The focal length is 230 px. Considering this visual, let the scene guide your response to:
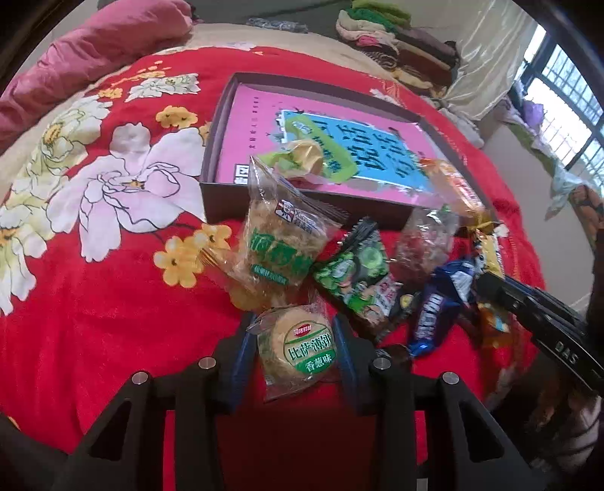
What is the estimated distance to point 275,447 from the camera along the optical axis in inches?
3.61

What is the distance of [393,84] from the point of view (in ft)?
1.591

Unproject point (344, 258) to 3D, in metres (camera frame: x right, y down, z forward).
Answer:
(0.026, 0.000, 0.129)

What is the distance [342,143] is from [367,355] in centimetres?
21.2

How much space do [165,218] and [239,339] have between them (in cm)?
8.1

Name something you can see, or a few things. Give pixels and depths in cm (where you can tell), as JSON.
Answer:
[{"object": "green packet", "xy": [355, 276], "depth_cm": 12.5}, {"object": "red flowered blanket", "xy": [113, 283], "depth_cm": 9.9}, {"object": "pink quilt", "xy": [94, 49]}, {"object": "blue packet", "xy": [434, 314], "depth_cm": 11.9}, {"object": "floss cake packet", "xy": [279, 246], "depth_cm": 10.5}, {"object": "green label", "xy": [298, 349], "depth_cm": 10.0}]

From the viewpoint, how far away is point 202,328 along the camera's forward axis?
107 mm

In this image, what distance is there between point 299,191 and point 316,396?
0.110m

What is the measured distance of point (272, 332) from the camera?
0.336 feet

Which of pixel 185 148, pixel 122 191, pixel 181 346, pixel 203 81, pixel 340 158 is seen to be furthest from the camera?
pixel 203 81

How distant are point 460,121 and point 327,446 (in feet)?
5.362

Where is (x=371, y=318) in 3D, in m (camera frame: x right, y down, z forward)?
(0.042, 0.034, 0.125)

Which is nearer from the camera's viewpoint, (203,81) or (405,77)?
(203,81)

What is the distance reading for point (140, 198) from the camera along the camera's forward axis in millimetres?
121

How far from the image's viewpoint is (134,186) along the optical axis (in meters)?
0.136

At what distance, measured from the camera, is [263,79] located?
0.235 metres

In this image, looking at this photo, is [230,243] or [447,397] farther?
[230,243]

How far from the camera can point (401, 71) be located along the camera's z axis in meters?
1.106
